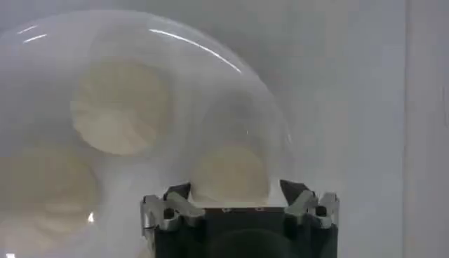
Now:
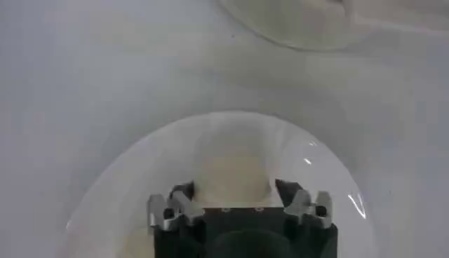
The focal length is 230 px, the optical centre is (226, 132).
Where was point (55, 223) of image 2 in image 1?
out of view
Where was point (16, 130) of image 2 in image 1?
out of view
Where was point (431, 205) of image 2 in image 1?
[357, 119]
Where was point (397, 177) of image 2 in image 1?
[320, 91]
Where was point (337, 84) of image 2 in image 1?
out of view
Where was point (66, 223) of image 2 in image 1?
out of view
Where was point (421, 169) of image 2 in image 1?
[346, 82]
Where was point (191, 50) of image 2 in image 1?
out of view
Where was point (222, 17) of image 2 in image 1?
out of view
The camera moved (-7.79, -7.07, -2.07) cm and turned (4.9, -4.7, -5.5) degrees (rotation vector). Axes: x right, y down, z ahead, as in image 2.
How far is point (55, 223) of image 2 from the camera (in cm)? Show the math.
Match in image 1: out of view, so can't triangulate
Depth ≈ 20.2 cm
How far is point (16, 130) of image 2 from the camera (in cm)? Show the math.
Match in image 1: out of view, so can't triangulate
Depth ≈ 20.0 cm
